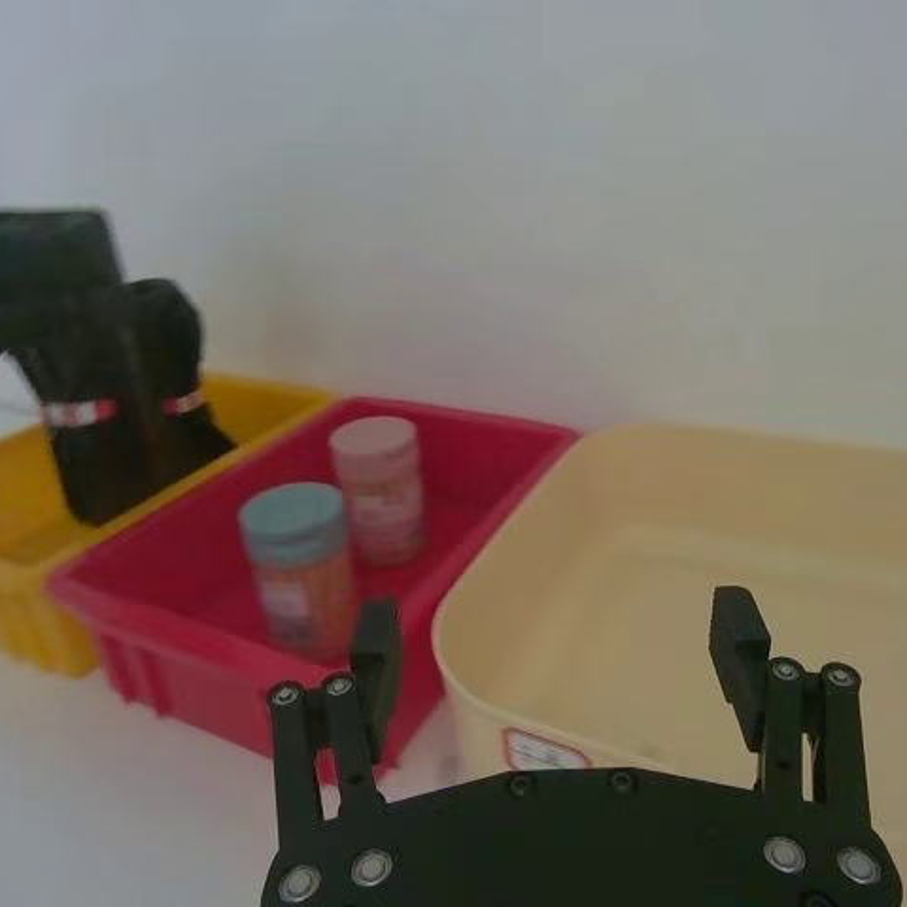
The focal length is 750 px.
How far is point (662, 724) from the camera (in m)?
0.345
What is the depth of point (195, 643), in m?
0.295
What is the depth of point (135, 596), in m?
0.370
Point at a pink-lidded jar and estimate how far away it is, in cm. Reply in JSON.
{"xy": [375, 452], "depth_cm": 41.7}
